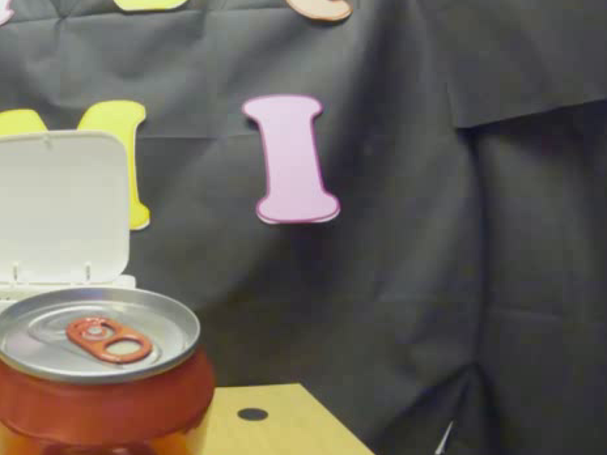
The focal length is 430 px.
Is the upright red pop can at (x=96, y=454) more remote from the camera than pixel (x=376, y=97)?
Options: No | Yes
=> No
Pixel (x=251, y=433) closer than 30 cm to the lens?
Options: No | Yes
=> No
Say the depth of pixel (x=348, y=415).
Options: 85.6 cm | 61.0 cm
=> 85.6 cm
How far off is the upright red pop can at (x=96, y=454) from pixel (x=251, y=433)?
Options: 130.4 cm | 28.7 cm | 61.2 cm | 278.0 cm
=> 61.2 cm
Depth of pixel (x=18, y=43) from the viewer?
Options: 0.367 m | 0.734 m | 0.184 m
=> 0.734 m
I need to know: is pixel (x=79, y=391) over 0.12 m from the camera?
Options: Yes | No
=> No
